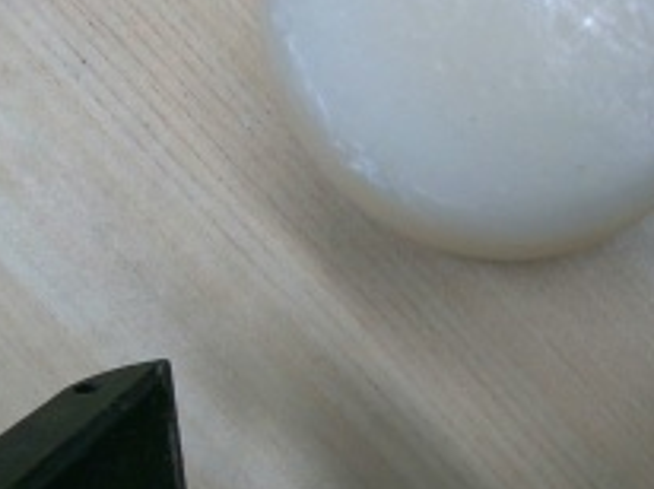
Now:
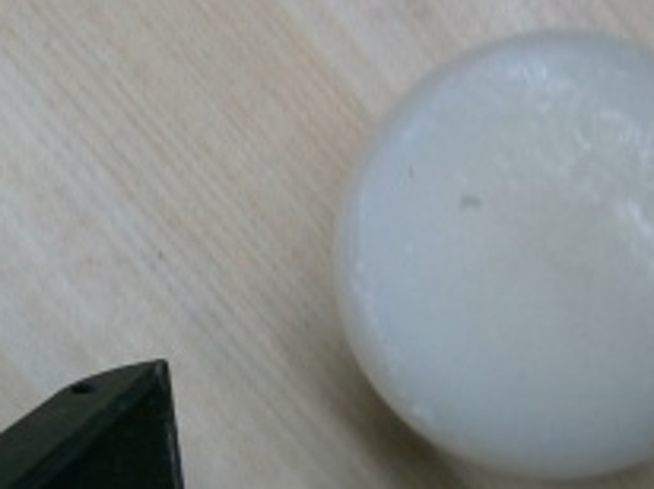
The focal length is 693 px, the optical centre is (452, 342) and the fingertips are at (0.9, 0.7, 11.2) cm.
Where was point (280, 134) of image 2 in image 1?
out of view
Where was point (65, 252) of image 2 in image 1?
out of view
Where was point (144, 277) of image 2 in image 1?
[67, 87]
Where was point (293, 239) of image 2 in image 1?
[230, 37]
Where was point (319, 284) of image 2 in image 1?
[261, 87]
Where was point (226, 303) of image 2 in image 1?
[160, 112]
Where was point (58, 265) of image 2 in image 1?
out of view
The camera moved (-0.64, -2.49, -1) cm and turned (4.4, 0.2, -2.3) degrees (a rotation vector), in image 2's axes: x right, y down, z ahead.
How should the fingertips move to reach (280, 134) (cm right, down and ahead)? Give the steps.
Same point in image 1: out of view, so can't triangulate
Estimated depth ≈ 13.0 cm
Right of the camera = (x - centre x) * depth / focal length = (280 - 452) * 13.0 / 693 = -3.2 cm
Down from the camera = (y - centre y) * depth / focal length = (134 - 342) * 13.0 / 693 = -3.9 cm
From the fingertips = (right, down, depth) - fingertips = (-3.2, -3.9, 13.0) - (0.9, 0.7, 11.2) = (-4.1, -4.6, 1.8) cm
Would closing now pinch that exact spot? no
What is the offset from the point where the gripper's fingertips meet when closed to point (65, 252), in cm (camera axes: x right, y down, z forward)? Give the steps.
Same point in image 1: out of view, so can't triangulate
Estimated depth ≈ 12.9 cm
Right of the camera = (x - centre x) * depth / focal length = (65 - 452) * 12.9 / 693 = -7.2 cm
Down from the camera = (y - centre y) * depth / focal length = (252 - 342) * 12.9 / 693 = -1.7 cm
From the fingertips = (right, down, depth) - fingertips = (-7.2, -1.7, 12.9) - (0.9, 0.7, 11.2) = (-8.1, -2.4, 1.7) cm
Would closing now pinch that exact spot? no
